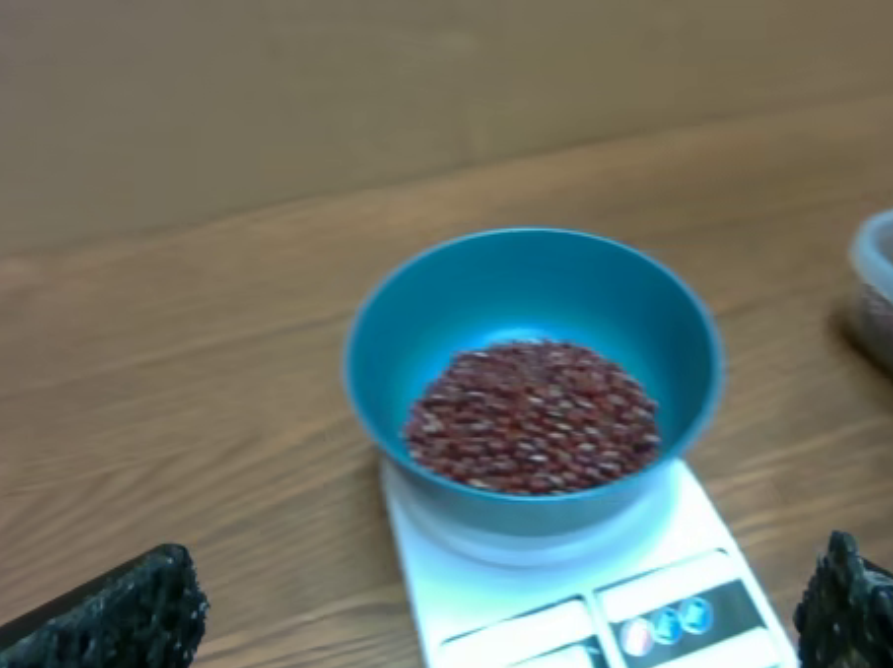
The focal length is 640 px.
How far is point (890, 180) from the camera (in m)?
0.579
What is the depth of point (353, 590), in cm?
31.7
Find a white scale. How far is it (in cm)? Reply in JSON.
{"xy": [606, 617], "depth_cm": 28.6}
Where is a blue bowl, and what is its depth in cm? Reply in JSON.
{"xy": [527, 282], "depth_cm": 36.2}
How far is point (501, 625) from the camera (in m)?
0.283
